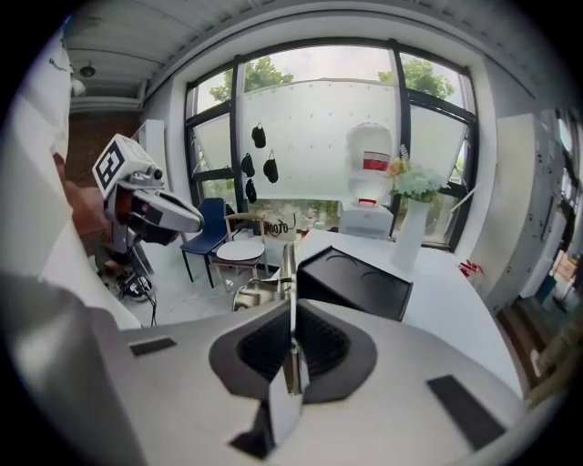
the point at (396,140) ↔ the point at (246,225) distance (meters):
1.8
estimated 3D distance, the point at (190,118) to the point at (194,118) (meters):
0.1
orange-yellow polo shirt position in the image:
no orange-yellow polo shirt in this image
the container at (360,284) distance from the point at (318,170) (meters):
1.3
